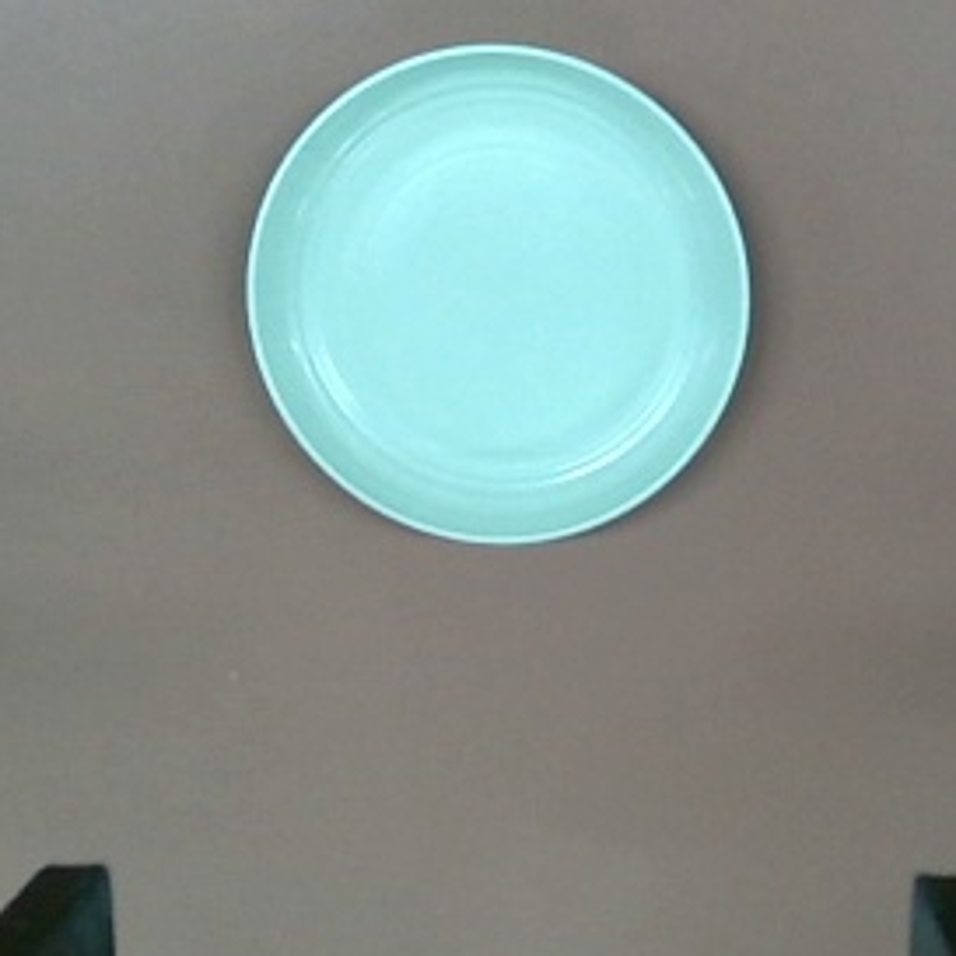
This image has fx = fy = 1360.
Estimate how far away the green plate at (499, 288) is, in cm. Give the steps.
True size ≈ 20.0 cm
Edges: (246, 295), (751, 295)
Size in the image = 751 - 246 = 505 px
Distance from the camera = focal length × true size / size in the image = 1360 × 20.0 / 505 = 53.9 cm
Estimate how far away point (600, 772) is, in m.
0.60
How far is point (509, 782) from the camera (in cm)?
60.6
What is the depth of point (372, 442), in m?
0.56
